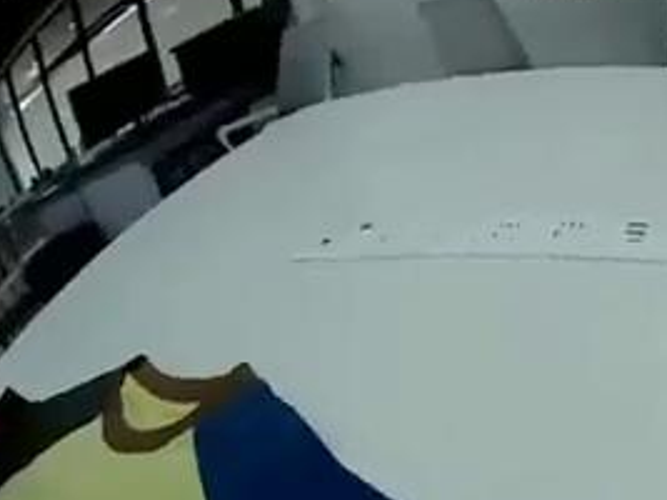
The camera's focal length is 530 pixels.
Q1. Could you estimate how far pixel (x=468, y=151) is from the camera?
A1. Its depth is about 51.0 cm.

Q2. For this image, determine the depth of pixel (x=638, y=401).
A2. About 17.9 cm.

Q3. What's the camera depth reading for pixel (x=528, y=158)?
A3. Somewhere near 44.7 cm.

Q4. Give me the difference in range between pixel (x=478, y=98) and pixel (x=578, y=301), the first being farther.
A4. I'd say 46.8 cm.

Q5. I'd like the distance from the camera to pixel (x=490, y=418).
A5. It's about 20.3 cm away.

Q6. Estimate how far pixel (x=528, y=158) lies from pixel (x=633, y=26) in the physical scene.
A6. Looks like 210.0 cm.

Q7. Pixel (x=578, y=301) and pixel (x=638, y=401): distance?
A7. Roughly 7.9 cm.

Q8. Between pixel (x=468, y=151) and pixel (x=490, y=418), how far is it?
A8. It comes to 35.6 cm.

